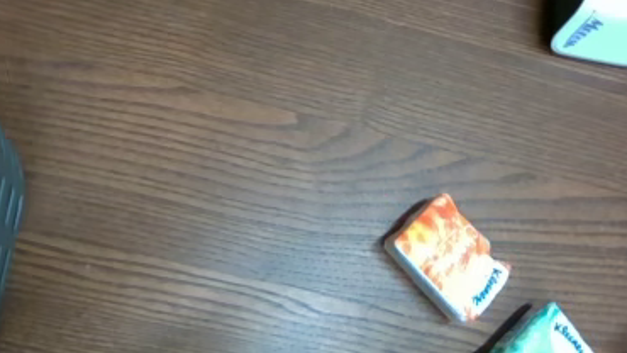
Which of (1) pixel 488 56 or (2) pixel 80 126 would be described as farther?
(1) pixel 488 56

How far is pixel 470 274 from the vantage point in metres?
0.368

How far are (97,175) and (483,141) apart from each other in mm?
282

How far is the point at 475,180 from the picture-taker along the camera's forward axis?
41.9 cm

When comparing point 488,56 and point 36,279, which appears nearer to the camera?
point 36,279

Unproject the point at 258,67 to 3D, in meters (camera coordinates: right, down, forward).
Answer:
(-0.041, -0.078, 0.406)

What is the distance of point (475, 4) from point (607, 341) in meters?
0.276

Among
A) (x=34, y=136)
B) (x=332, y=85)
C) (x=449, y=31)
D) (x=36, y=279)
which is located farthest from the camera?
(x=449, y=31)

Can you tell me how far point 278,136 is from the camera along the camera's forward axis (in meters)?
0.396

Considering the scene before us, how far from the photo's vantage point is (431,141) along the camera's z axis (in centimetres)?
41.9

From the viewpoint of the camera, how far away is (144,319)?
34.8 cm

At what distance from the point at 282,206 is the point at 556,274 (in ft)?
0.692

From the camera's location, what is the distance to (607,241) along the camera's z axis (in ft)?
1.407

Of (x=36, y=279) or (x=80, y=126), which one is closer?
(x=36, y=279)

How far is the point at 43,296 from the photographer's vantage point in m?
0.338

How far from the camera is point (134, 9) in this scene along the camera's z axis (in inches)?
15.66

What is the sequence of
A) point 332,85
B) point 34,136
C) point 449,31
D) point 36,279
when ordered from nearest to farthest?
point 36,279 < point 34,136 < point 332,85 < point 449,31

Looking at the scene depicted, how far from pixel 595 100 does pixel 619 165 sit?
2.13 inches

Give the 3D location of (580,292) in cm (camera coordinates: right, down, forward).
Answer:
(19.8, 8.7, 41.5)

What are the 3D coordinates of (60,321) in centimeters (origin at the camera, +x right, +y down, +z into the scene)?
(-16.3, 9.3, 33.7)

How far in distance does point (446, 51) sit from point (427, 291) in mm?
186

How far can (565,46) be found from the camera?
17.56 inches

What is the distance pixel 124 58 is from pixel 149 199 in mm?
102
